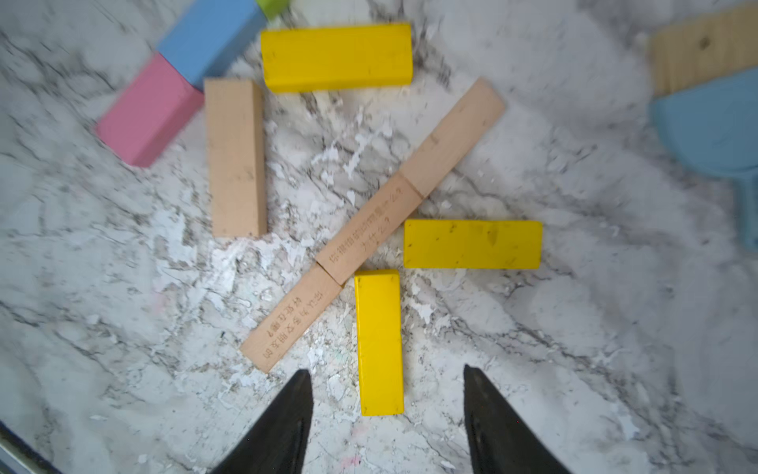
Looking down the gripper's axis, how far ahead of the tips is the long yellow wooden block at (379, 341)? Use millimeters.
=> 67 mm
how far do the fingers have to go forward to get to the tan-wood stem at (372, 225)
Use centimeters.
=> 9.6 cm
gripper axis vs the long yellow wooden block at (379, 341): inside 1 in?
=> no
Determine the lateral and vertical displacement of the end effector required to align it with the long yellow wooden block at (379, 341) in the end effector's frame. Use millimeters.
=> left by 2 mm; down by 50 mm
